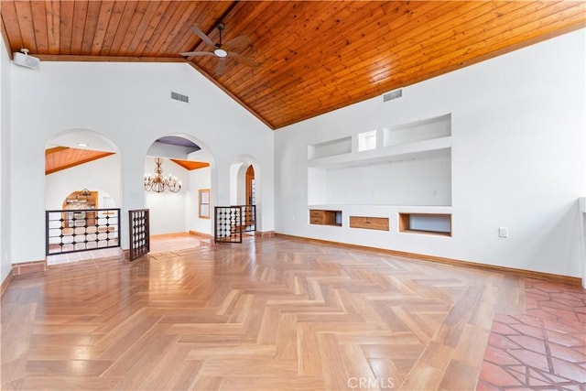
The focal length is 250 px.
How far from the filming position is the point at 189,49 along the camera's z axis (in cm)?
495

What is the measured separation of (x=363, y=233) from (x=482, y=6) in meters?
3.91

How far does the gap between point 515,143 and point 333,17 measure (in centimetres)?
314

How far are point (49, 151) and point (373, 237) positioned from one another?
8.36m

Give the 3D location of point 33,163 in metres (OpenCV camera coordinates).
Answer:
(-3.94, -0.49, 3.85)

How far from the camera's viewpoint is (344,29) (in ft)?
12.6

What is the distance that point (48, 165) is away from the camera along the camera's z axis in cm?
768

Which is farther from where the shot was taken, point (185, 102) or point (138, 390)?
point (185, 102)

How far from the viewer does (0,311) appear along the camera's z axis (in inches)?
96.7

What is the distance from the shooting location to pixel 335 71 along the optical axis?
4.76 m

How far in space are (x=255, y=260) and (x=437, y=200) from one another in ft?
11.7

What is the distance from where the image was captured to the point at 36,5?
314 cm

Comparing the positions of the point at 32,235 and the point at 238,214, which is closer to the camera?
the point at 32,235

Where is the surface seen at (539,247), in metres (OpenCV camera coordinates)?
(3.30, 0.70, 3.40)

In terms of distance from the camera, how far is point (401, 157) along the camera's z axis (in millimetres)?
4984

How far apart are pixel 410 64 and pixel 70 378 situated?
535cm

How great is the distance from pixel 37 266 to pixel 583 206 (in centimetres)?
735

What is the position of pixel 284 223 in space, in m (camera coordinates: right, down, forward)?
(-0.24, 0.79, 7.06)

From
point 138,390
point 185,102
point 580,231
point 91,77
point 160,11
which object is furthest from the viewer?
point 185,102

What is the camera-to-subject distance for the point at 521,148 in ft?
11.6

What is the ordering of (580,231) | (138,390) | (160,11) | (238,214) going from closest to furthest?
(138,390) < (580,231) < (160,11) < (238,214)

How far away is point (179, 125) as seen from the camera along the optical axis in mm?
5379

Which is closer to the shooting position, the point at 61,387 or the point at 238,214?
the point at 61,387
